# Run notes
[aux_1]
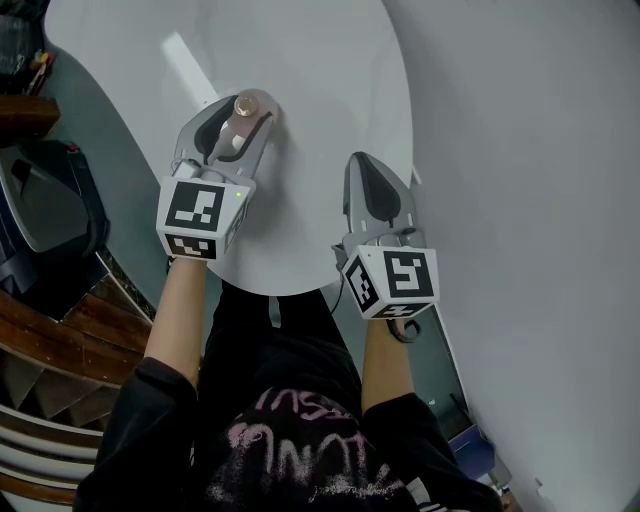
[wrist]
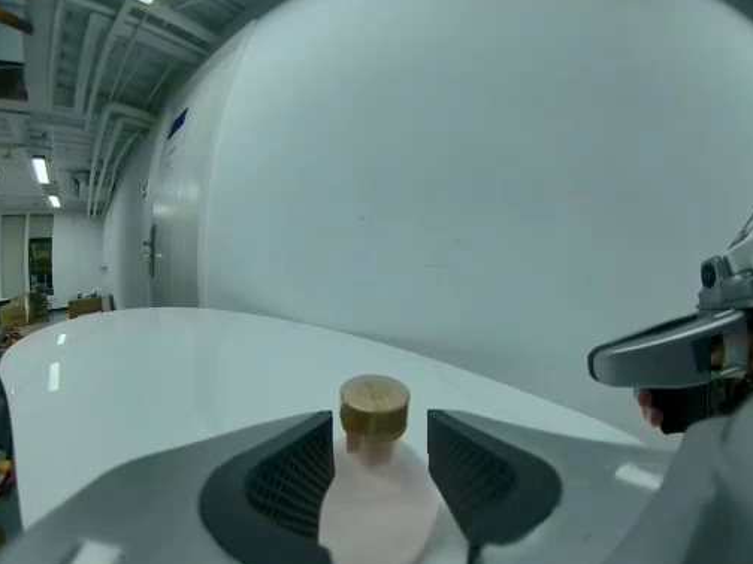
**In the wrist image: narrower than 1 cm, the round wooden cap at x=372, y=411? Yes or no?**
No.

